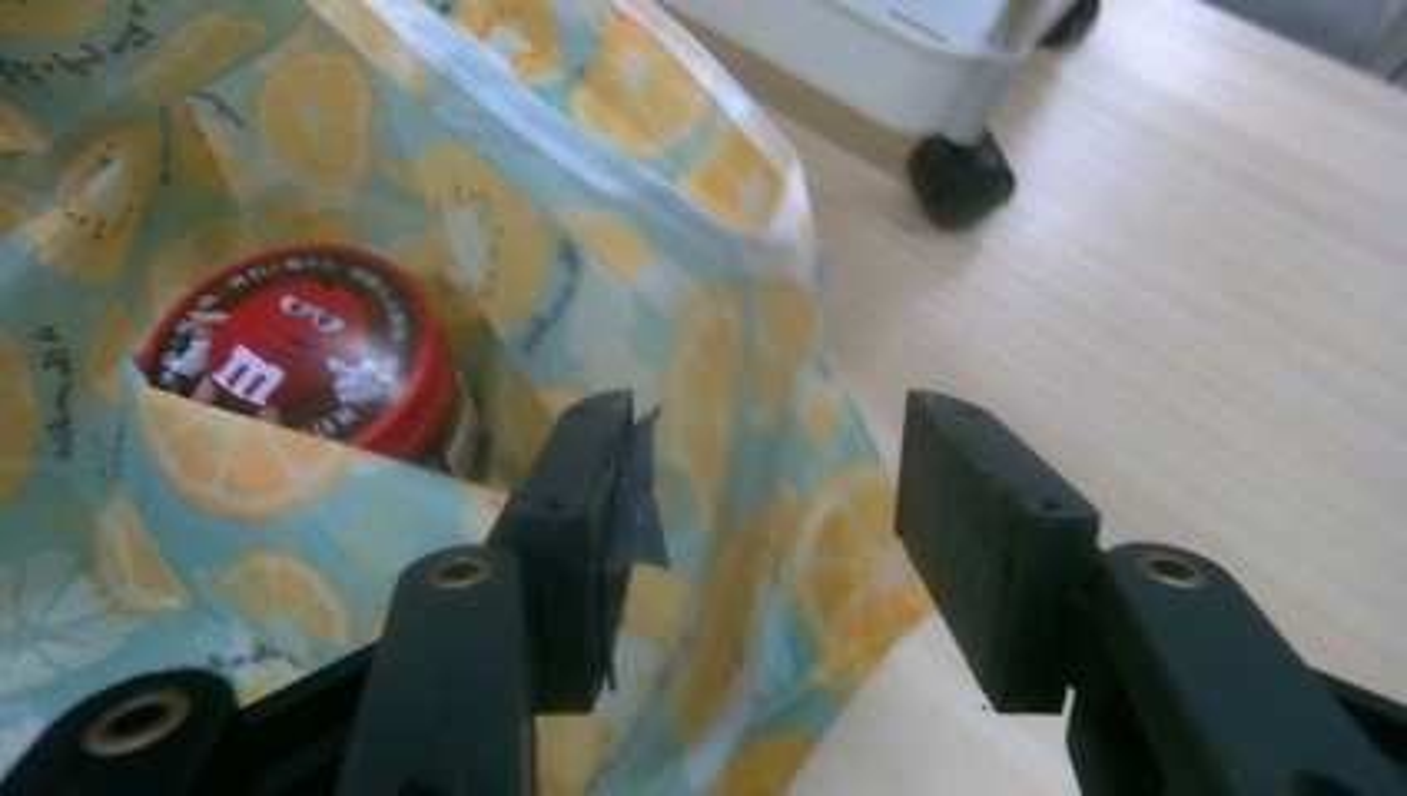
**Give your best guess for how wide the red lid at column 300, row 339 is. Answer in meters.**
Around 0.07 meters, I'd say.

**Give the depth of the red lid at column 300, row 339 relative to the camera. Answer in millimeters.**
The depth is 163 millimeters.

